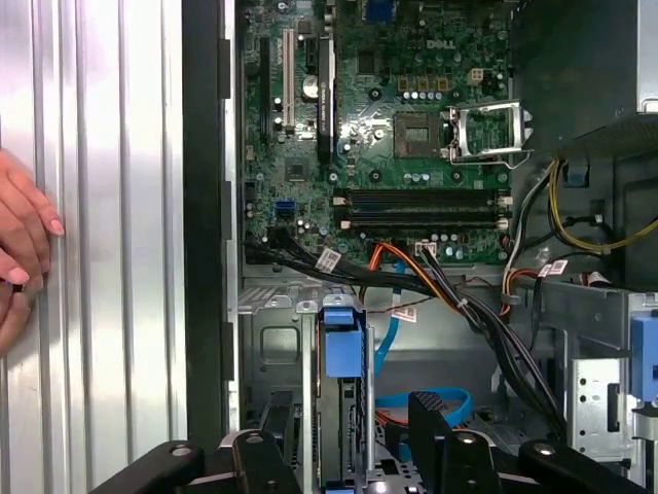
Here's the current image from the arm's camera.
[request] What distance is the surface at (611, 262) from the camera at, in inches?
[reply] ~14.5 inches
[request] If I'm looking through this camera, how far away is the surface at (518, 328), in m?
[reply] ~0.336 meters
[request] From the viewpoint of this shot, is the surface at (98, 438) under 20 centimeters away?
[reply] no
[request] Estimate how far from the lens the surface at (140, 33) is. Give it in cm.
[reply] ~38.5 centimeters
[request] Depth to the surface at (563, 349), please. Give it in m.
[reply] ~0.294 meters
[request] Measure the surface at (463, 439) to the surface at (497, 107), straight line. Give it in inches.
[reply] ~13.2 inches
